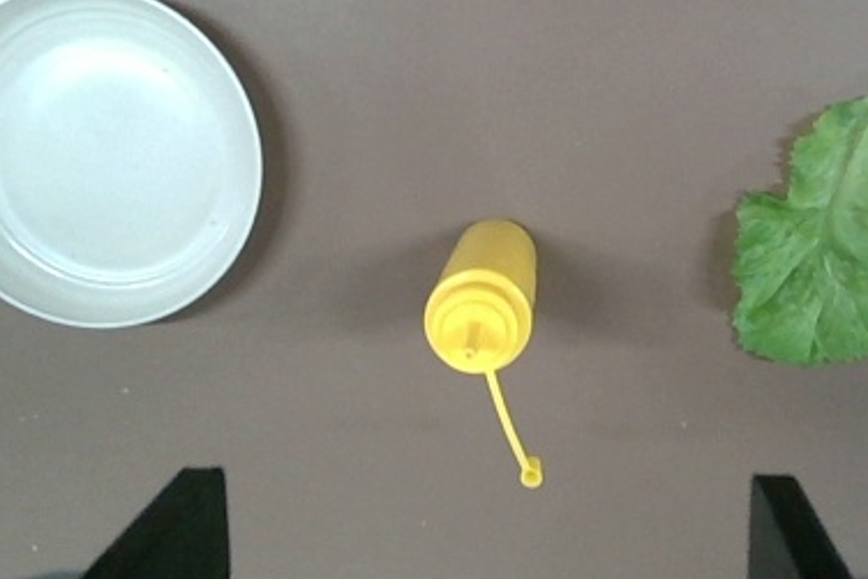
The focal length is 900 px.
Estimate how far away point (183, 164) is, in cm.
52.5
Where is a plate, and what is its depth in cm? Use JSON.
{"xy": [84, 130], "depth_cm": 52.3}
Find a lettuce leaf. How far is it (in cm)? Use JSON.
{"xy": [829, 264], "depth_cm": 52.2}
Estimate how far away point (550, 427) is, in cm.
54.9
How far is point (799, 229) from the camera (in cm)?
51.4
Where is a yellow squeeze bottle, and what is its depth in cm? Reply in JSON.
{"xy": [481, 305], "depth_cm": 38.4}
